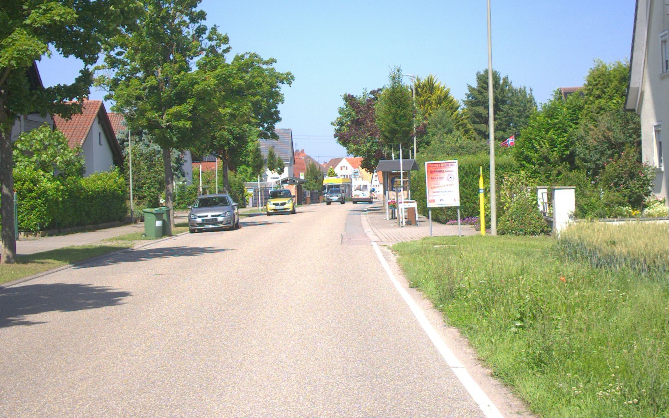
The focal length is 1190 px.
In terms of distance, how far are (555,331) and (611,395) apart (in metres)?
1.37

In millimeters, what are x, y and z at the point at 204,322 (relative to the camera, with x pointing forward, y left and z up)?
(13670, 1465, -1336)

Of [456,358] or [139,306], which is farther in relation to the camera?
[139,306]

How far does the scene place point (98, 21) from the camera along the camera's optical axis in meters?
25.2

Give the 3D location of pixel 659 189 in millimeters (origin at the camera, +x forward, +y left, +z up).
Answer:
(34849, -9558, 450)

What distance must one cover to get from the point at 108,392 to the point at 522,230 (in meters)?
25.3

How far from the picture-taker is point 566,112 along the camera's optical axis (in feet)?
149

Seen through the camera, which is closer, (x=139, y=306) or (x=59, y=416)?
(x=59, y=416)

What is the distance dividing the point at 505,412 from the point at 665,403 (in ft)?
4.42

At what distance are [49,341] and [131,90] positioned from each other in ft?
120

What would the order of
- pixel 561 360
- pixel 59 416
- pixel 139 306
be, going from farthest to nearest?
pixel 139 306, pixel 561 360, pixel 59 416

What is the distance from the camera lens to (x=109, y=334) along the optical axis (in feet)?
41.8

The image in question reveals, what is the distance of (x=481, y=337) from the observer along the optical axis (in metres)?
11.9

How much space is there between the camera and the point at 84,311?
50.8 ft

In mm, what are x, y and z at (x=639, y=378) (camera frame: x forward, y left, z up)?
(8220, -2114, -1190)

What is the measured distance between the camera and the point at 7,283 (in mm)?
21405

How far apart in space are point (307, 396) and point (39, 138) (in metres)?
39.1

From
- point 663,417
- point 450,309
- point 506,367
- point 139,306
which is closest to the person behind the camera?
point 663,417

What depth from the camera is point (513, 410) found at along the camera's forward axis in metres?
8.38

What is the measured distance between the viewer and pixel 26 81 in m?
25.6

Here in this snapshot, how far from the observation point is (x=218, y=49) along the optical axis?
5181 centimetres

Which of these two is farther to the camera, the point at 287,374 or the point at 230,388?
the point at 287,374

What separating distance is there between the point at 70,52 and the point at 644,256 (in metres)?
16.0
